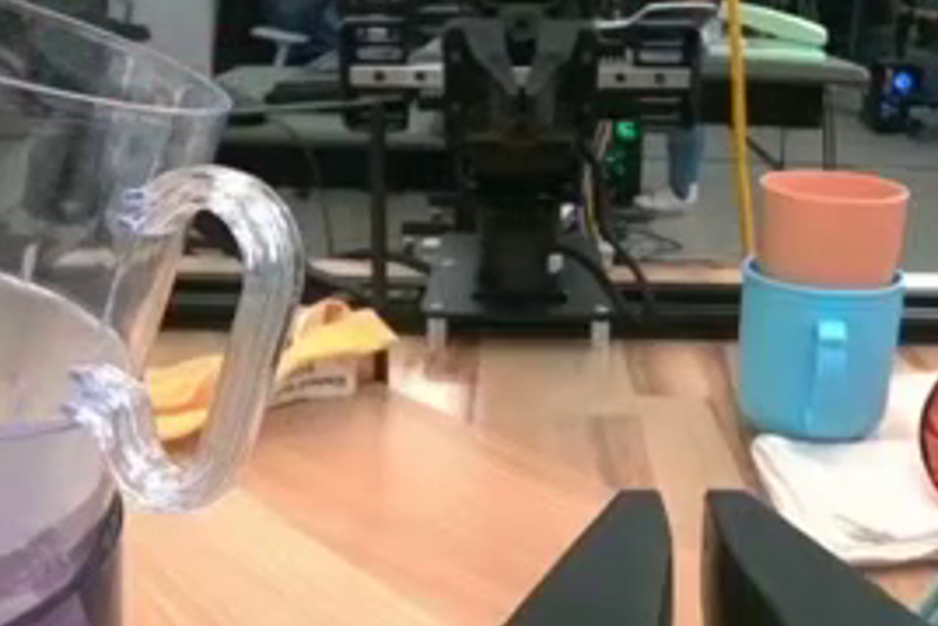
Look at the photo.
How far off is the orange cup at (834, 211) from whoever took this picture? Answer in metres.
It's roughly 0.568 m from the lens.

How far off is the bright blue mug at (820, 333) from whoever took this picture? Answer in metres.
It's roughly 0.578 m from the lens.

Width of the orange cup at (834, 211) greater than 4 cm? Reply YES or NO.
YES

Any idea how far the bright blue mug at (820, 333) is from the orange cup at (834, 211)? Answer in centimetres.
6.2 cm or so.

